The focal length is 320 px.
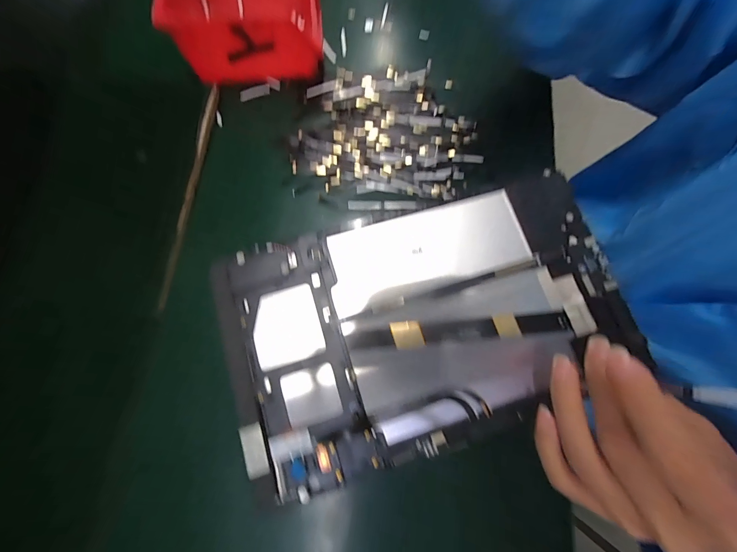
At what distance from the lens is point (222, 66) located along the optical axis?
31.8 centimetres

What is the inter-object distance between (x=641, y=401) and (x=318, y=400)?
0.154 meters

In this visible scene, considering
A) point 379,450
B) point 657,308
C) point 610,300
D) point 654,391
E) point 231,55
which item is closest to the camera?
point 654,391

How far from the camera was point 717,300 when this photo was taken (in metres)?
0.217

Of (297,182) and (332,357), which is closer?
(332,357)

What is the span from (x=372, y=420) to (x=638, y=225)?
29.8 cm

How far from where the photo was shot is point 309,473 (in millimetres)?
177

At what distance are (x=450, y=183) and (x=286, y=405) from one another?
24.8 centimetres

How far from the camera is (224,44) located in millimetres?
298

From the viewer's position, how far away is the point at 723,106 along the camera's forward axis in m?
0.239

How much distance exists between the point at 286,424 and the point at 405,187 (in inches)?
9.11

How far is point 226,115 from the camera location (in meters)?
0.334

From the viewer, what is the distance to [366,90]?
0.340 metres

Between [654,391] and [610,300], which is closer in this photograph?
[654,391]

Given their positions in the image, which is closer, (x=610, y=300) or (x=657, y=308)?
(x=610, y=300)

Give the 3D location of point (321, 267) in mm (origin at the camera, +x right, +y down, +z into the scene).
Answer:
(-31, -6, 205)

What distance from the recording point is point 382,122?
0.328m

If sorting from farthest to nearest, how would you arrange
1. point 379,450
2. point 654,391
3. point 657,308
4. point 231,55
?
point 231,55
point 657,308
point 379,450
point 654,391

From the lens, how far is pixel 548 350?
198mm

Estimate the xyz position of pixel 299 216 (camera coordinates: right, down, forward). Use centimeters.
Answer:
(-6.6, -5.7, 30.5)

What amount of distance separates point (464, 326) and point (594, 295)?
0.293 feet

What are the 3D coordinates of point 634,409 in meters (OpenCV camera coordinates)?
(0.111, 0.056, 0.132)

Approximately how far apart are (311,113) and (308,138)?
3.7 centimetres
